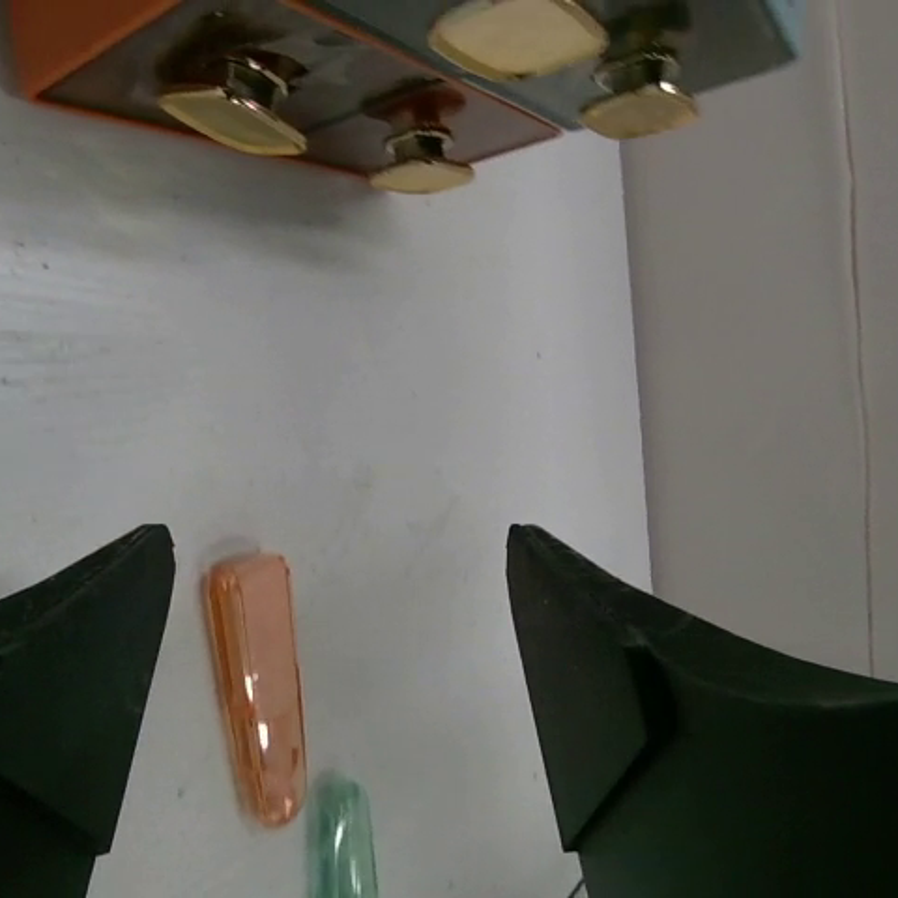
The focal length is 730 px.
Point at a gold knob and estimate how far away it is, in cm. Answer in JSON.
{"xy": [231, 103], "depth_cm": 17.2}
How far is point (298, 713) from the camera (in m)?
0.23
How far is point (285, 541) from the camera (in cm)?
24.5
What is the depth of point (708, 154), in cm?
52.5
